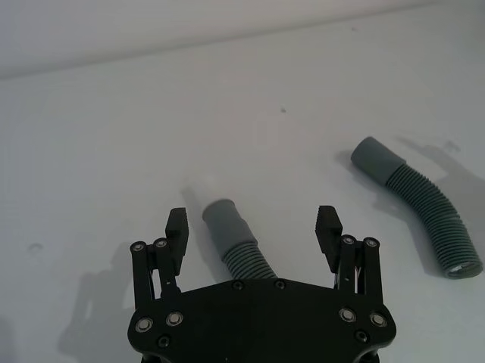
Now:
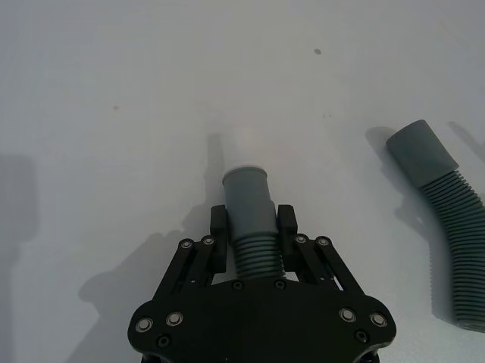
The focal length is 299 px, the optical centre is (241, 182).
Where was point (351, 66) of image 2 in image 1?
[311, 115]
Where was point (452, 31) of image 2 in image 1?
[376, 79]
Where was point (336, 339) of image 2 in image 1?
on the gripper
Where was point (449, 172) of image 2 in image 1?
[400, 165]
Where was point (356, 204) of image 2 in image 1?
[341, 205]
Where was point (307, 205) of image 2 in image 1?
[305, 212]
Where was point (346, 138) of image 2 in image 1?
[321, 163]
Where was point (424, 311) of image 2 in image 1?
[418, 272]
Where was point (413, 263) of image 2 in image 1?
[398, 238]
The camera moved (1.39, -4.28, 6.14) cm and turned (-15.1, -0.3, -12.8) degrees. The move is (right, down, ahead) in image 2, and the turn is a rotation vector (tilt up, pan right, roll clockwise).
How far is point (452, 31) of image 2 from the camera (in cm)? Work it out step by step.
In image 1: (376, 79)
Lens distortion: small
Without the rotation = (376, 79) rotated by (15.1, 0.3, 12.8) degrees = (426, 19)
Parallax in x = 426 - 452 = -26 px
Pixels from centre = 426 - 241 = 185 px
Depth = (focal length * move right - pixels from centre * move ahead) / parallax = (299 * 1.39 - 185 * 6.14) / (-26) = (415.61 - 1135.9) / (-26) = -720.29 / (-26) = 27.7 cm
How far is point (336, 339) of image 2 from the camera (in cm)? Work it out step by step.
In image 1: it moves with the camera, so can't triangulate
Depth by eye: about 9.2 cm
